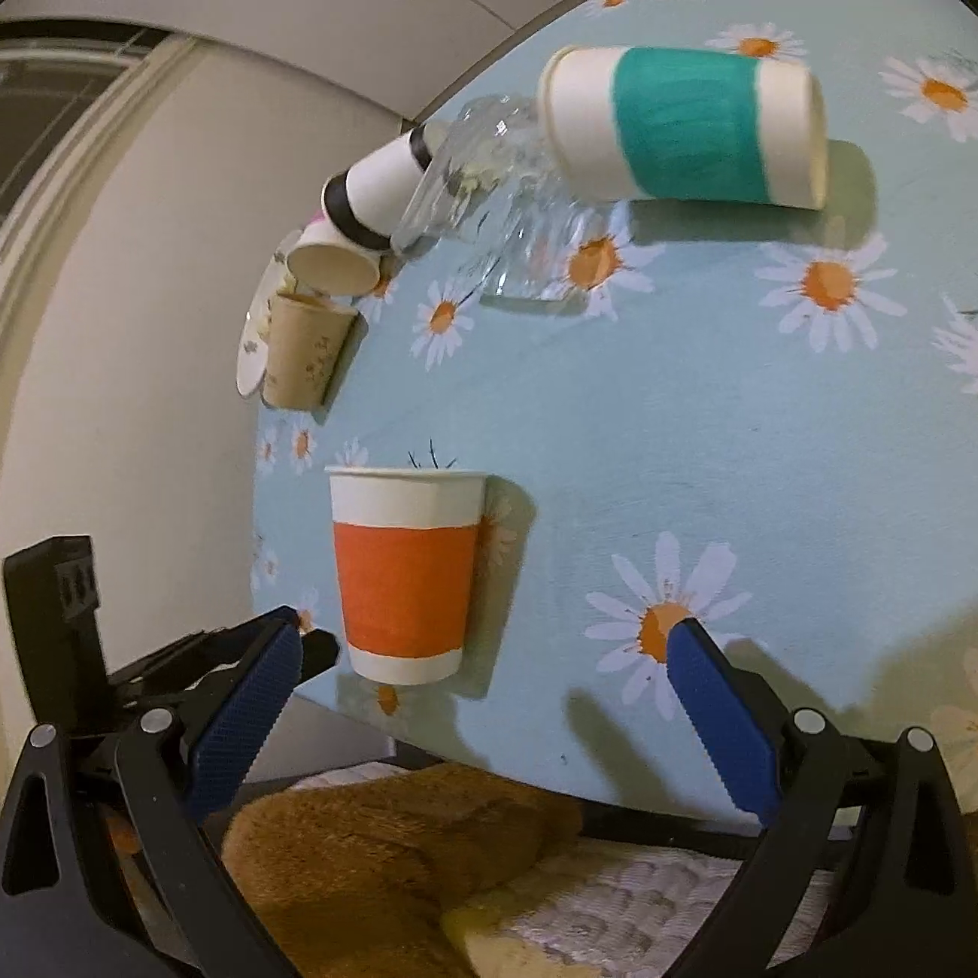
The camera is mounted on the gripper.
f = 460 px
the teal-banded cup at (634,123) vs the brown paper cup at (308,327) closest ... the teal-banded cup
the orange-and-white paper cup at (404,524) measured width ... 2 inches
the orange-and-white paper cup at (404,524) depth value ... 7 inches
